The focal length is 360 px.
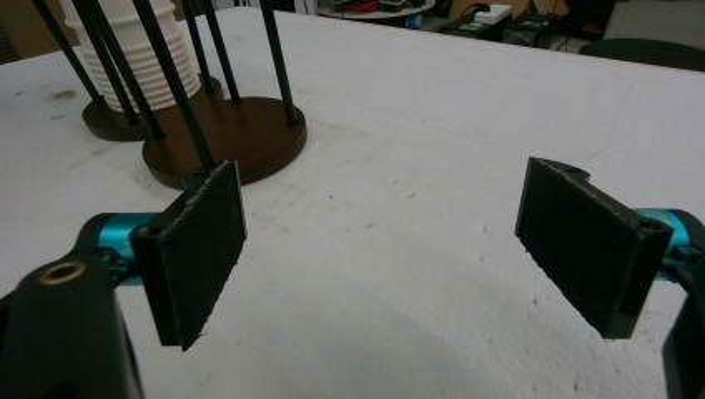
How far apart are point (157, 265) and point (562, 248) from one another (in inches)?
3.58

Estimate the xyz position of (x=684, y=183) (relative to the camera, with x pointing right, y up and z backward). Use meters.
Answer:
(0.177, 0.009, -0.190)

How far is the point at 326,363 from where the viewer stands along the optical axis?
0.126m

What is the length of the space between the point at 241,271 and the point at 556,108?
0.243 metres

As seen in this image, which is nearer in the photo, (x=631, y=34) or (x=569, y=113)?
(x=569, y=113)

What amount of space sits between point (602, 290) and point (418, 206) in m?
0.114

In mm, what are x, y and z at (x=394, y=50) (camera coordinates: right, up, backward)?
(45, 153, -370)

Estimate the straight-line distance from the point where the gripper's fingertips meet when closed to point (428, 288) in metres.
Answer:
0.051

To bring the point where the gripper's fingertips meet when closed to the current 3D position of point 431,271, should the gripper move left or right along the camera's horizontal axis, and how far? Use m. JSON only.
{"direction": "right", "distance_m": 0.025}

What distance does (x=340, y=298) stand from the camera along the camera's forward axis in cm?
14.7

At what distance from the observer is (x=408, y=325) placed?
136 millimetres

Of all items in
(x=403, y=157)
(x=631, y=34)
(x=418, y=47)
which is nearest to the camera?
(x=403, y=157)

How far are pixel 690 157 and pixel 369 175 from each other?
0.187 m

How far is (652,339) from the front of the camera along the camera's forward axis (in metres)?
0.127

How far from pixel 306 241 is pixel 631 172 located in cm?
18.4

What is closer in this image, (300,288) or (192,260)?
(192,260)

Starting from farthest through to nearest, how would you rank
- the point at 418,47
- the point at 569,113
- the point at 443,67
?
1. the point at 418,47
2. the point at 443,67
3. the point at 569,113

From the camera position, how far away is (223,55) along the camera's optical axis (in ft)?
0.819

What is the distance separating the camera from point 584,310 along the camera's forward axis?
0.269ft

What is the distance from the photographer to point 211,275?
86 mm

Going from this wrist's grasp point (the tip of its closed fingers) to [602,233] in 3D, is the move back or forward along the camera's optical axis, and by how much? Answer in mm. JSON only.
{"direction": "back", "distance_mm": 37}

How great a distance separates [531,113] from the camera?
0.257 meters

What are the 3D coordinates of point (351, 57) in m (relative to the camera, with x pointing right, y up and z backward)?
(0.000, 0.143, -0.360)

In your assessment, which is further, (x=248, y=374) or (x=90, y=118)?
(x=90, y=118)

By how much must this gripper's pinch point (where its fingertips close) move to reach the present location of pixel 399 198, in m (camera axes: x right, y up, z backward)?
(0.017, 0.009, -0.081)

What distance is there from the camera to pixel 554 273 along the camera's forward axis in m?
0.092

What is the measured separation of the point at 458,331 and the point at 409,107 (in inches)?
7.29
